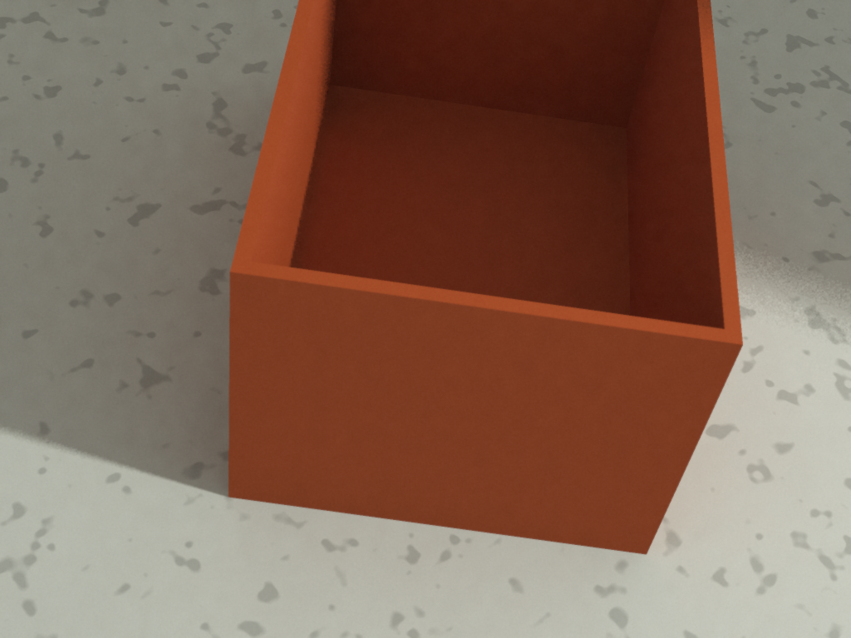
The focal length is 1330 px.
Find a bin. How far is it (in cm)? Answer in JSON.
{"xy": [495, 203], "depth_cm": 39.9}
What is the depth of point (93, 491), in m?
0.322
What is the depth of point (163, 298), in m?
0.364
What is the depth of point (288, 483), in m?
0.318
